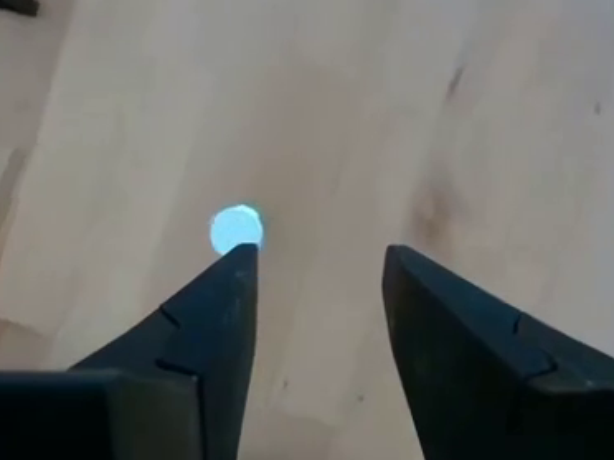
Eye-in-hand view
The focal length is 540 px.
the small white-capped bottle at 236,230 L/R of the fingertips	left
the small white-capped bottle at 236,230 forward distance from tips along the gripper's pointing direction (cm)	15.2
